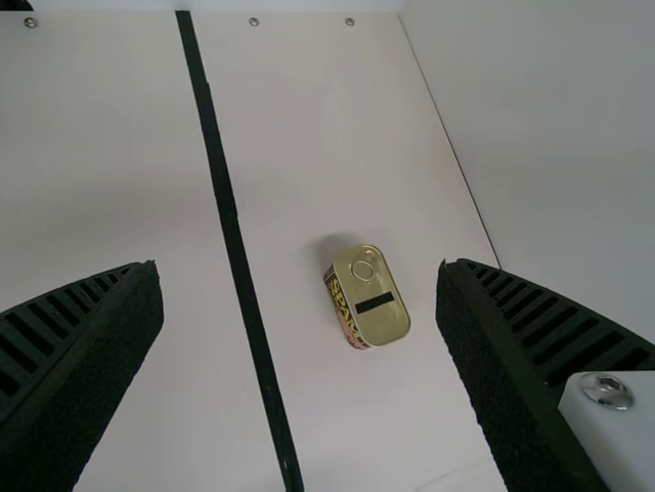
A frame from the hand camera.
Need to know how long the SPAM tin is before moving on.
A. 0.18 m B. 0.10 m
B
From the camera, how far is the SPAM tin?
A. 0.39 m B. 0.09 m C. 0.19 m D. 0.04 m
A
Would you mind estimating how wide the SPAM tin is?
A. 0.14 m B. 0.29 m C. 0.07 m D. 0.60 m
C
